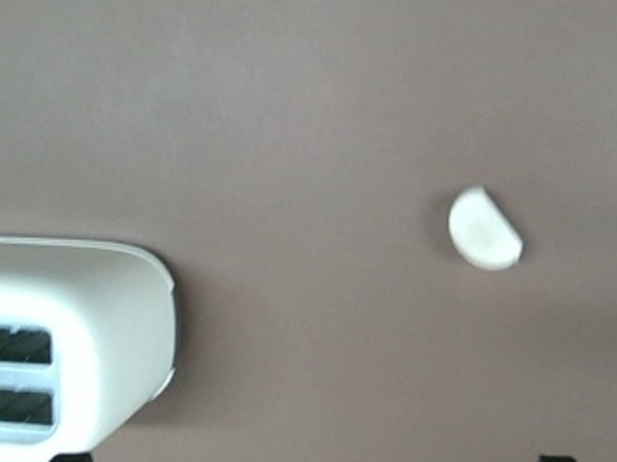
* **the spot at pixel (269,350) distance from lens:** 64 cm
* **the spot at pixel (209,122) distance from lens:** 62 cm
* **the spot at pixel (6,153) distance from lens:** 65 cm
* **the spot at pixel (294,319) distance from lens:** 63 cm
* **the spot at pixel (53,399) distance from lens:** 51 cm
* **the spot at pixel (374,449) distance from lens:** 63 cm
